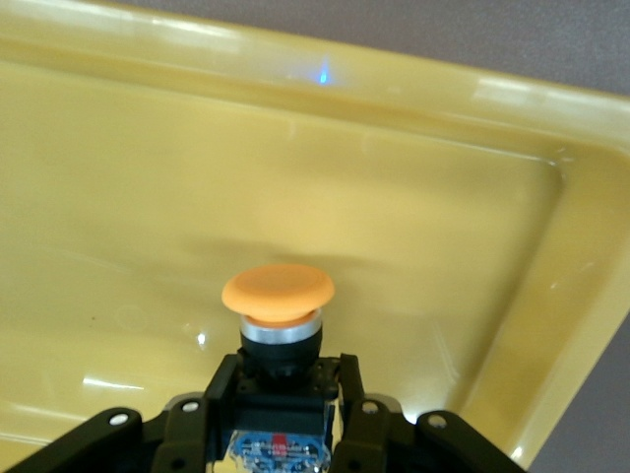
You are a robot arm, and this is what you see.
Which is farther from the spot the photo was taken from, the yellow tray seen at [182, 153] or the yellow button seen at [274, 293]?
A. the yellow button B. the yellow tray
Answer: B
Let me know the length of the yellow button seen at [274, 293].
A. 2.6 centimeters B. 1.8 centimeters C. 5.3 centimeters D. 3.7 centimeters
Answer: D
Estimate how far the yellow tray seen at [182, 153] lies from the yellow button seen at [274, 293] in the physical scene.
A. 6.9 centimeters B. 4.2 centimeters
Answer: A
